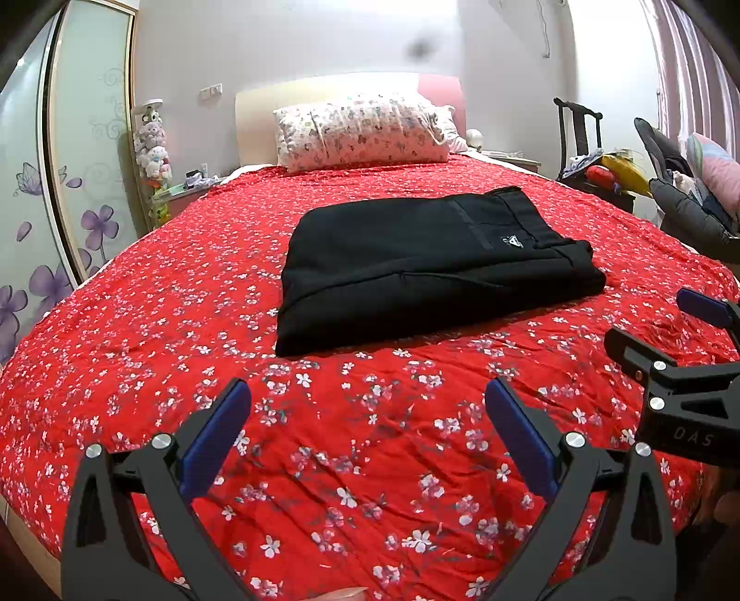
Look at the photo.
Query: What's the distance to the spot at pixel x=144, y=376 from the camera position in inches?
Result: Maybe 6.3 in.
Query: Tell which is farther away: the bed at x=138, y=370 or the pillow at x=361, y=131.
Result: The pillow sits farther back.
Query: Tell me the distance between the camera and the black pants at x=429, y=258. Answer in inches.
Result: Somewhere near 8.4 in.
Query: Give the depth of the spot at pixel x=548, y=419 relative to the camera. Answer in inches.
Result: 2.9 in or so.
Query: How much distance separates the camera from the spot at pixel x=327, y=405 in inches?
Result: The camera is 5.5 in from the spot at pixel x=327, y=405.
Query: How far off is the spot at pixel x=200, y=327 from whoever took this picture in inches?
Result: Its depth is about 9.0 in.
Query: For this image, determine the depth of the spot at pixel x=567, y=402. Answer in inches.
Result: Roughly 4.8 in.
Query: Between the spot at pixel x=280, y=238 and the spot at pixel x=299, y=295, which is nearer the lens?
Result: The spot at pixel x=299, y=295 is the nearer one.
